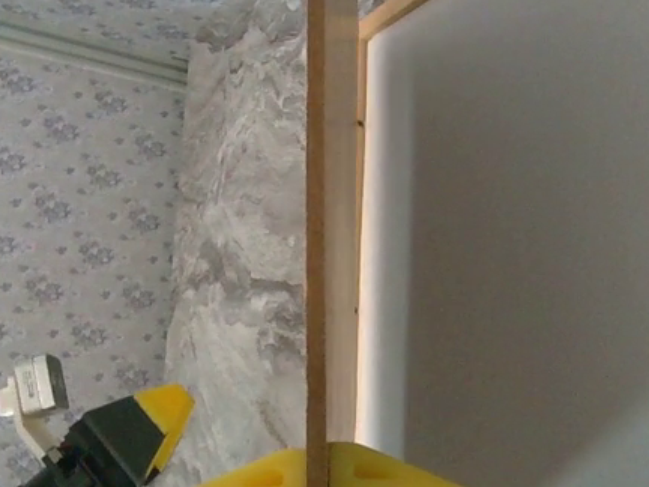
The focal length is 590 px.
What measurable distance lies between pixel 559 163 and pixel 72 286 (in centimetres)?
70.8

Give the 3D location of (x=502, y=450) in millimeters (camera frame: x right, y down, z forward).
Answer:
(88, 103, 291)

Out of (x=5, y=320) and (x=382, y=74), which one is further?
(x=5, y=320)

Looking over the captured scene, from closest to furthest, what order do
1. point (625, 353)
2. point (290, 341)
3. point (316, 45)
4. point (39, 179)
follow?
point (316, 45) → point (625, 353) → point (290, 341) → point (39, 179)

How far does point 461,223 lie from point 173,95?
0.70 m

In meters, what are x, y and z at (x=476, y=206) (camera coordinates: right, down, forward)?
(0.084, -0.020, 0.326)

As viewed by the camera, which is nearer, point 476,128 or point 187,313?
point 476,128

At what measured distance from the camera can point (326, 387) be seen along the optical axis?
0.246 feet

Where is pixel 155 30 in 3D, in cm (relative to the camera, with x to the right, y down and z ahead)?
(-23.9, -30.0, 82.5)

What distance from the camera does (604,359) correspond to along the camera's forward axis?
0.825 ft

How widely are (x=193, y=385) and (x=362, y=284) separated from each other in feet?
1.20

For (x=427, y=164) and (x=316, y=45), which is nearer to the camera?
(x=316, y=45)

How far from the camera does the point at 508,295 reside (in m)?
0.30

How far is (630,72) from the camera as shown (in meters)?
0.26

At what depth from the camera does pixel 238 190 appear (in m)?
0.64

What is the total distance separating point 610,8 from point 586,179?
78mm

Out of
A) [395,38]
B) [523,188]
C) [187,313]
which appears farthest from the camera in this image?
[187,313]

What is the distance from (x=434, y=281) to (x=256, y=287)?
0.26m

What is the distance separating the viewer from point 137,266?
0.86 meters

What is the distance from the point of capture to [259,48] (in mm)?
632

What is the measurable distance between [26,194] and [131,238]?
0.15 m

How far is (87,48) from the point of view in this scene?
85.3 cm

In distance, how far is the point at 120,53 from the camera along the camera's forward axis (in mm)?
875
